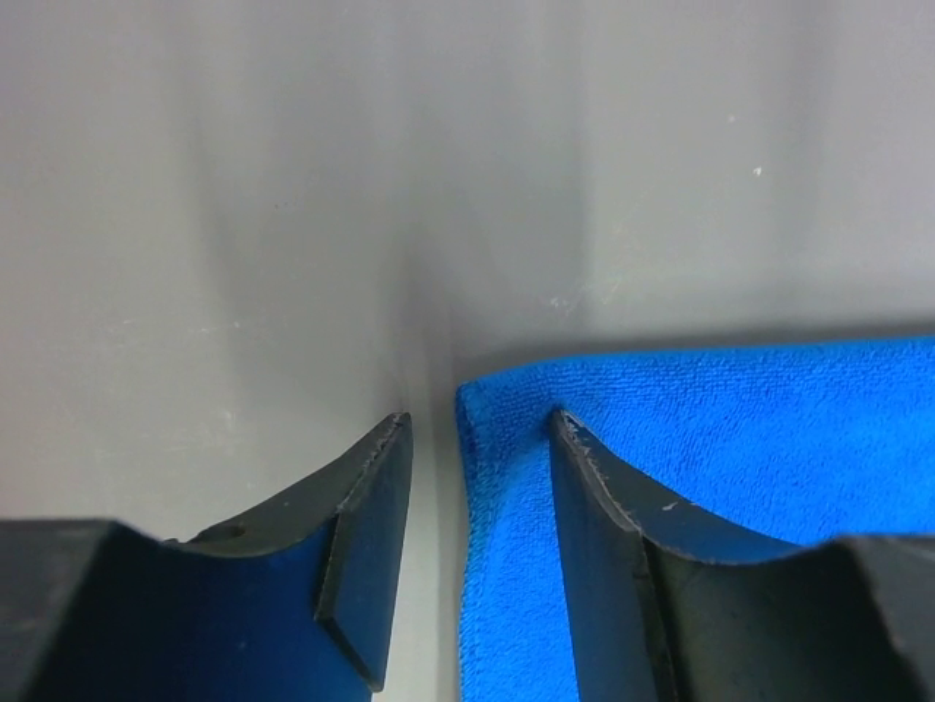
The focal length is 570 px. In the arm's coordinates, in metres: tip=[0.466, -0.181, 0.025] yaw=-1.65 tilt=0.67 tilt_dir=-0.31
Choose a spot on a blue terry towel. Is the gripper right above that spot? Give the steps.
Blue terry towel: at (731, 439)
Spot straight below the gripper: (478, 424)
Gap right in the image ≈ 0.072 m
Gap up in the image ≈ -0.008 m
Image right, in the arm's axes = (cos(yaw), sin(yaw)) = (cos(-1.65), sin(-1.65)) = (-0.079, -0.997)
Image up, in the arm's axes = (-sin(yaw), cos(yaw)) = (0.997, -0.079)
Move = gap right × image right + gap up × image up = 0.072 × (-0.079, -0.997) + (-0.008) × (0.997, -0.079) = (-0.014, -0.071) m
New position = tip + move = (0.466, -0.181) + (-0.014, -0.071) = (0.452, -0.252) m
Length of the move = √((-0.014)² + (-0.071)²) = 0.072 m
Lined up (within 0.02 m)? 0.072 ≥ 0.02, so no
